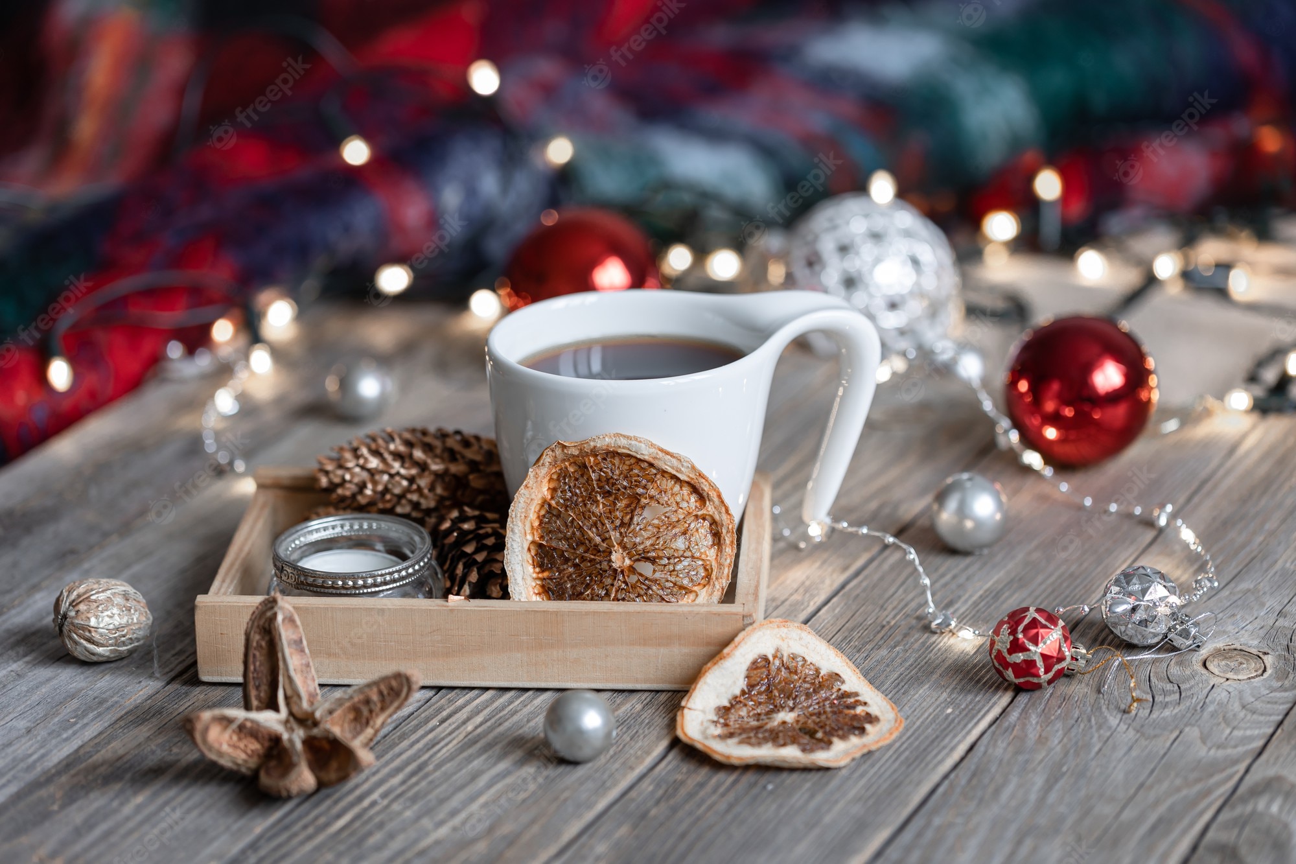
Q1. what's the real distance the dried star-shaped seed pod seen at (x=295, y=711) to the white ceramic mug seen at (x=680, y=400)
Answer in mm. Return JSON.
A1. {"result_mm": 142}

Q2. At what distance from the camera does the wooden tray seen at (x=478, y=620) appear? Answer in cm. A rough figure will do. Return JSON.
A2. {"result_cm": 59}

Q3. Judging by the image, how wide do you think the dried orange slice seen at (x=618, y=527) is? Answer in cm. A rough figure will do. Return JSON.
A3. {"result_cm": 7}

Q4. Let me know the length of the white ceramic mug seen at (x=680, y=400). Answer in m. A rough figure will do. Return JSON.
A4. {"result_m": 0.12}

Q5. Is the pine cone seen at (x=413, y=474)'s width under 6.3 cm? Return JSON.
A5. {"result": true}

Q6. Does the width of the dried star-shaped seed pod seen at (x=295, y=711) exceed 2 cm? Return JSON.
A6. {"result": true}

